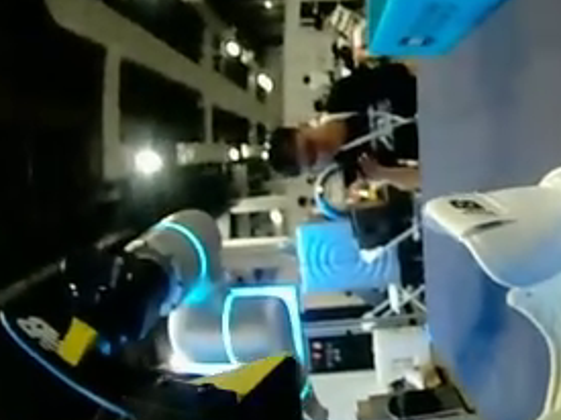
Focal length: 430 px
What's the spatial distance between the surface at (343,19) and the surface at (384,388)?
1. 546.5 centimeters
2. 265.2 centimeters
1
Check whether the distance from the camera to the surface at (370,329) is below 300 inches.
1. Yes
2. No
1
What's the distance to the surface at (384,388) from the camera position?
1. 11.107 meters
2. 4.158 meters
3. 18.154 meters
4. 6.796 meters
2
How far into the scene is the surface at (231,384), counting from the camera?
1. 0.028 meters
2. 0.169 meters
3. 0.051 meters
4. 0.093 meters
4
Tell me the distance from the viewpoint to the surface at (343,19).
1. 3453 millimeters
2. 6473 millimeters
2
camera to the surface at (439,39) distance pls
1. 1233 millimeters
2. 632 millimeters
2
